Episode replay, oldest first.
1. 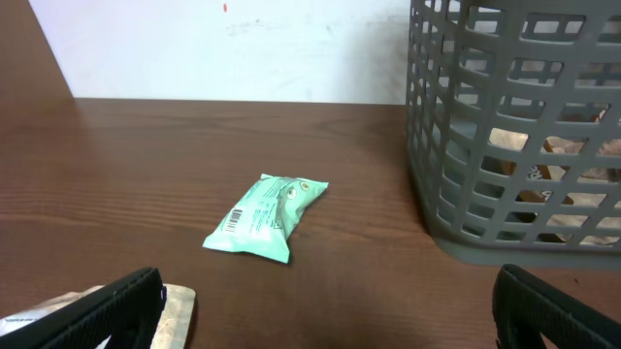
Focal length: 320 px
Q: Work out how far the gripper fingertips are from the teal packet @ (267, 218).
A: 20.4 cm
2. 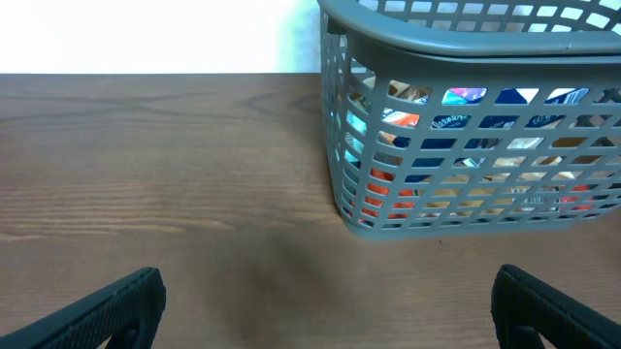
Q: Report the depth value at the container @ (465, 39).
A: 15.3 cm
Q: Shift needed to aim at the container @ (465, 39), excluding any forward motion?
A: right: 7.6 cm, up: 6.5 cm
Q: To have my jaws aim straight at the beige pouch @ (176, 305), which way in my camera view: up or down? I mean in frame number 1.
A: down
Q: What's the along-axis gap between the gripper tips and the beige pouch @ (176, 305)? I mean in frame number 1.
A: 10.9 cm
